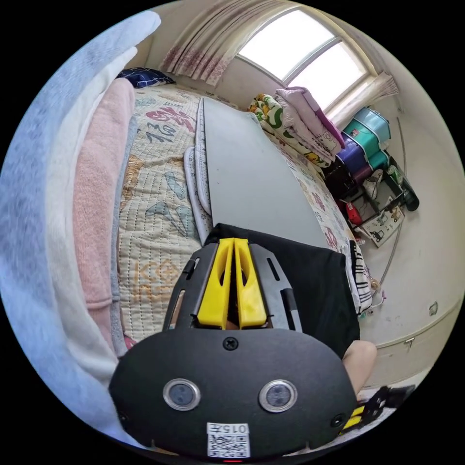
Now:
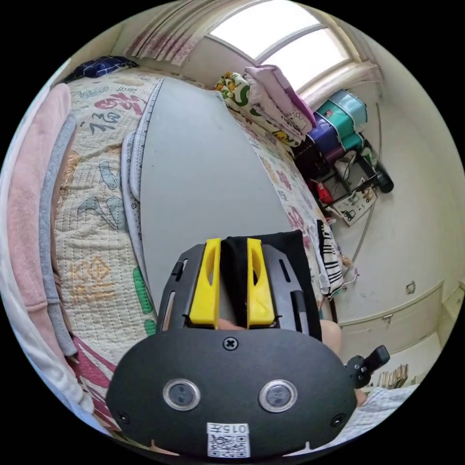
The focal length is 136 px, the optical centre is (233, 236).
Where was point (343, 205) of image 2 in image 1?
[372, 226]
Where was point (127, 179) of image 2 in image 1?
[195, 192]
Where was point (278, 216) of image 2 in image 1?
[317, 236]
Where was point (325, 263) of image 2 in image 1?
[356, 283]
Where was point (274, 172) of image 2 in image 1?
[310, 193]
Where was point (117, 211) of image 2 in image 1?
[187, 220]
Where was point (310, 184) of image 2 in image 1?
[340, 204]
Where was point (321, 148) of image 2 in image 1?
[349, 168]
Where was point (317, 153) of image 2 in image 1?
[345, 173]
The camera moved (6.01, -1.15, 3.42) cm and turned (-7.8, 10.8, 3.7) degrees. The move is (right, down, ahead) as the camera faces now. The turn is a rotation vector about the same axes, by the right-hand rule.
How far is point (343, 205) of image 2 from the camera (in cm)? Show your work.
In image 1: (372, 226)
Lens distortion: too large to triangulate
Depth ≈ 159.5 cm
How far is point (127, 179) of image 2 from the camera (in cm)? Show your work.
In image 1: (195, 192)
Lens distortion: too large to triangulate
Depth ≈ 18.1 cm
